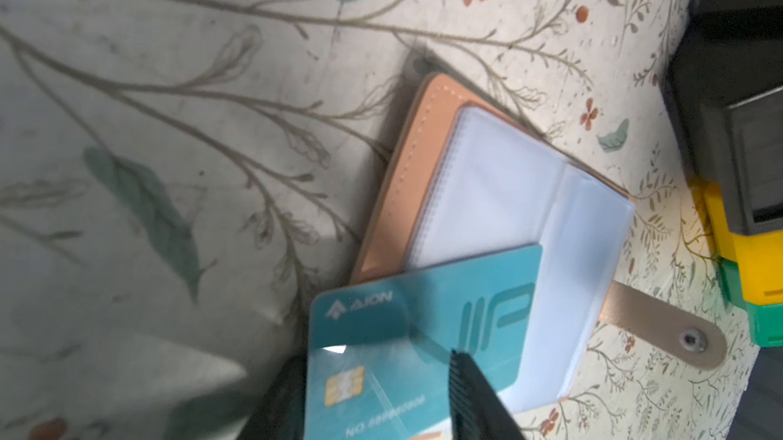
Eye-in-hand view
Seen from the gripper's frame, the fingertips reach the teal credit card at pixel [422, 314] by moving 0.014 m right, 0.005 m up and 0.014 m forward.
The gap from the gripper tips to the tan cover at pixel [397, 179] is around 0.048 m.
